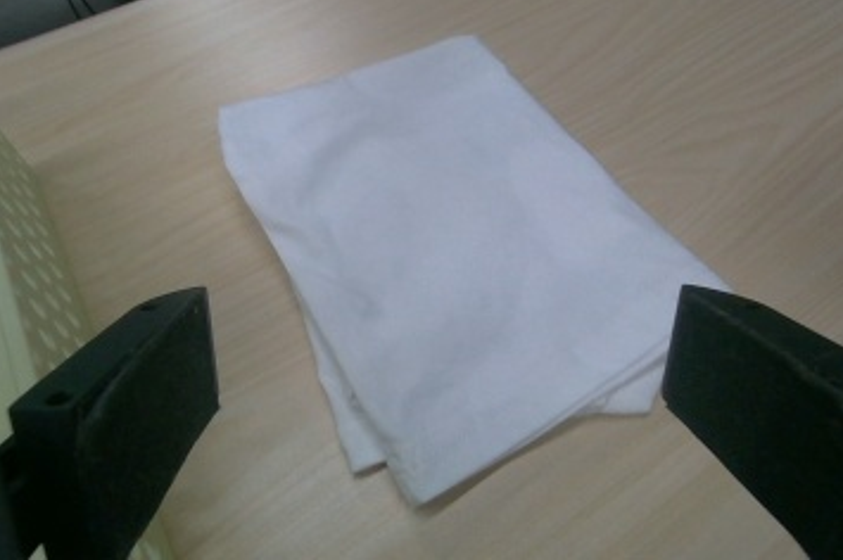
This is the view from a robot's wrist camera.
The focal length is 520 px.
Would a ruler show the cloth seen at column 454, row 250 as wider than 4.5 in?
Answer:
yep
